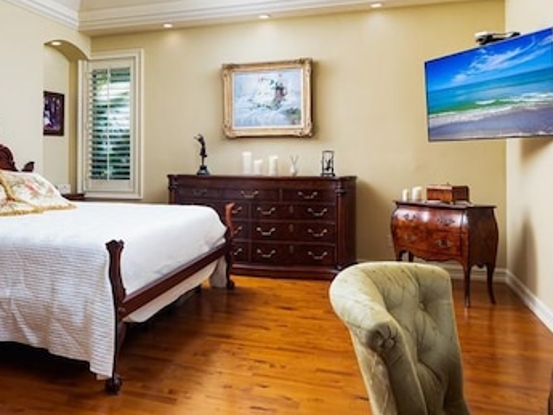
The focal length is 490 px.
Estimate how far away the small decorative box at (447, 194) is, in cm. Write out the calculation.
Edges: (426, 194), (469, 194)
Physical size ≈ 37.1 cm
Size in pixels = 469 - 426 = 43 px
Depth = focal length · physical size / size in pixels = 490 · 37.1 / 43 = 422.8 cm
